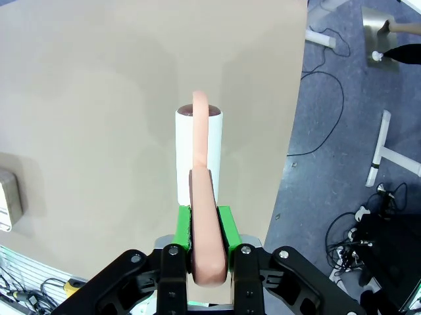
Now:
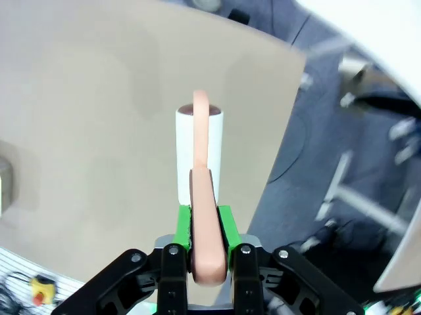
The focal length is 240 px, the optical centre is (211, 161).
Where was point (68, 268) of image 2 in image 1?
[88, 271]
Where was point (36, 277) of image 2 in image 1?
[68, 282]
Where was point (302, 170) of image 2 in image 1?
[344, 134]
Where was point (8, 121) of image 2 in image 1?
[5, 133]
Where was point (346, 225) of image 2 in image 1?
[398, 189]
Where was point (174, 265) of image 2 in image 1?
on the gripper
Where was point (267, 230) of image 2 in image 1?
[315, 203]
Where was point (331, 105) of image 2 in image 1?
[362, 61]
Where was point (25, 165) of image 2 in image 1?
[28, 173]
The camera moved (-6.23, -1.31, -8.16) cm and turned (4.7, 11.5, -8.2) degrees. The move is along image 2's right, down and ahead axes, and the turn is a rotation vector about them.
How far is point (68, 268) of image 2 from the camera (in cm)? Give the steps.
Match in image 1: (88, 271)
Lens distortion: too large to triangulate
Depth by eye ≈ 43.2 cm
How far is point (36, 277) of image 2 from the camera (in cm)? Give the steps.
Match in image 1: (68, 282)
Lens distortion: too large to triangulate
Depth by eye ≈ 56.1 cm
